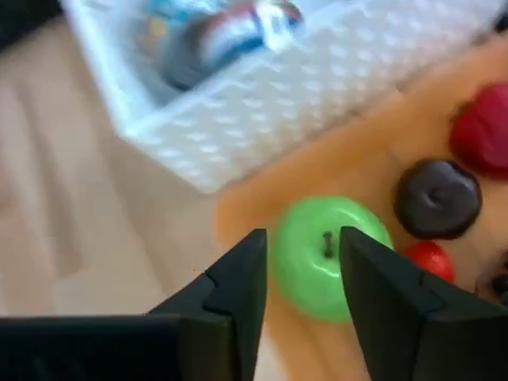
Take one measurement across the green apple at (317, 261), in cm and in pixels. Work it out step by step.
Real size ≈ 7.2 cm
Endpoints: (293, 305), (353, 201)
Size in the image = √((353 − 293)² + (305 − 201)²) = 120 px
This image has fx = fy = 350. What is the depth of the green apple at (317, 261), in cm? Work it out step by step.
Depth = focal length × real size / size in the image = 350 × 7.2 / 120 = 21.0 cm
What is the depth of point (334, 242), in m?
0.199
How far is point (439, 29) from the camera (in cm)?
24.4
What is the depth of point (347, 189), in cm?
27.5
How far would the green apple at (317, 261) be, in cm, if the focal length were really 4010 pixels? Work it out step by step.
Depth = focal length × real size / size in the image = 4010 × 7.2 / 120 = 240.6 cm
